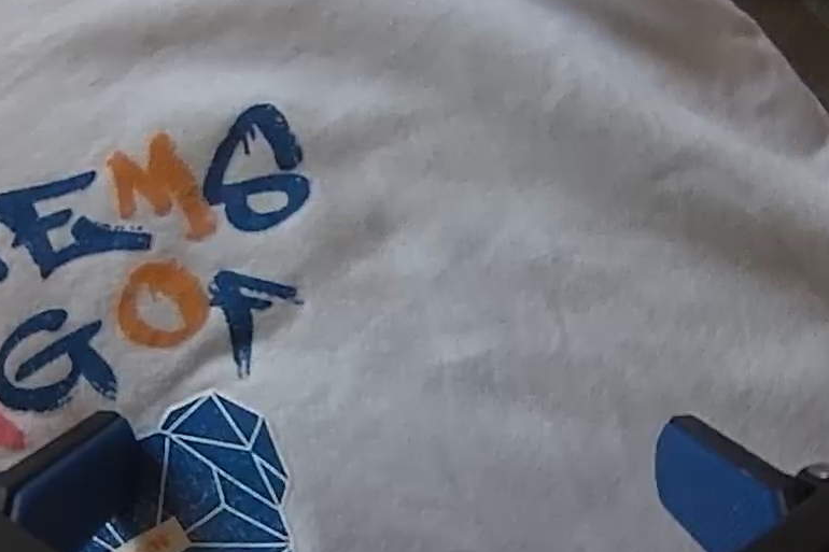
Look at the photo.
Operator: Judging by the image, how wide do you think the printed lettering at (260, 121) is (metres)? No need to be exact. Tell me briefly.
Robot: From the image, the width of the printed lettering at (260, 121) is estimated at 0.02 m.
Operator: What depth would a depth sensor at the camera report for the printed lettering at (260, 121) (metres)? No need to be exact. Tell me briefly.
Robot: The camera sees the printed lettering at (260, 121) at a depth of 0.17 m.
